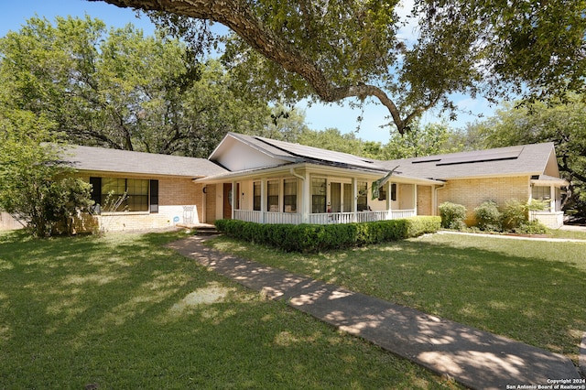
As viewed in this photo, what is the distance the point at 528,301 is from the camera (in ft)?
16.6

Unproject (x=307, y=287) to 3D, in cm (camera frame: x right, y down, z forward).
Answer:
(31, 200, 587)

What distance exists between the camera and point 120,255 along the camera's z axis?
28.1 feet

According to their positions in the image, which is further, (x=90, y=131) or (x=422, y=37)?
(x=90, y=131)

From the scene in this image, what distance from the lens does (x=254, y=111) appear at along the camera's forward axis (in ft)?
77.7

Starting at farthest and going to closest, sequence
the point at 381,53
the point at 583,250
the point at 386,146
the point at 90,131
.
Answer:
the point at 386,146 > the point at 90,131 > the point at 583,250 > the point at 381,53

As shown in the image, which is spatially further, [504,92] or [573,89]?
[504,92]

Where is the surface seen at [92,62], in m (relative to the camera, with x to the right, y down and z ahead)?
(-15.73, -10.40, 21.45)

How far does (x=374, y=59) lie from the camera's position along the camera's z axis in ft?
26.5

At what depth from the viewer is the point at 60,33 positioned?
64.8ft

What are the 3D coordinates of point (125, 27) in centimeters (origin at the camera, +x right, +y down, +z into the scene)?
(-1393, -1401, 2275)

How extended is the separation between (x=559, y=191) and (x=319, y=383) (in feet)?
86.0

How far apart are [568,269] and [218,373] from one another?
363 inches

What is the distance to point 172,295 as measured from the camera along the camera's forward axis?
530 centimetres

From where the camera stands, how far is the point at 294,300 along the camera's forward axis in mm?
5117

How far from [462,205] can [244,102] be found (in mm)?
14366

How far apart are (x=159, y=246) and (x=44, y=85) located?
18.3m

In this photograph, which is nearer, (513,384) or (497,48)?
(513,384)

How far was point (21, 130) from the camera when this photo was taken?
34.8ft

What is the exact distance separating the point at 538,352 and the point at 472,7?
6.70 metres

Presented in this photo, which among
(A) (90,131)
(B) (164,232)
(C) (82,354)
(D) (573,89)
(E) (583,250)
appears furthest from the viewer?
(A) (90,131)

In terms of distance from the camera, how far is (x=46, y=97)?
19484 millimetres

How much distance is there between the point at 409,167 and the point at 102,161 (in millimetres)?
20108
